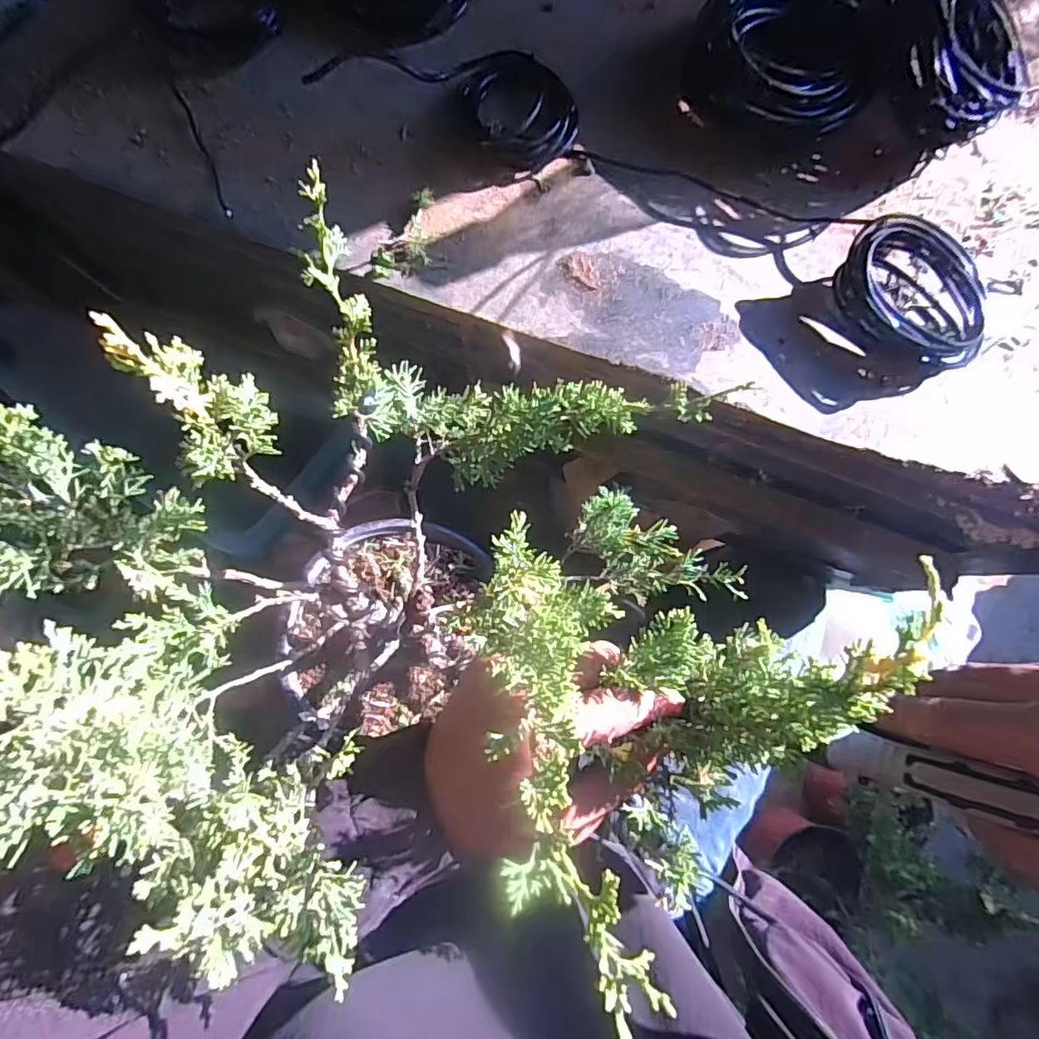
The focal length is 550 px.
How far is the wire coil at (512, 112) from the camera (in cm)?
31.9
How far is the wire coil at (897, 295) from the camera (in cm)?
30.0
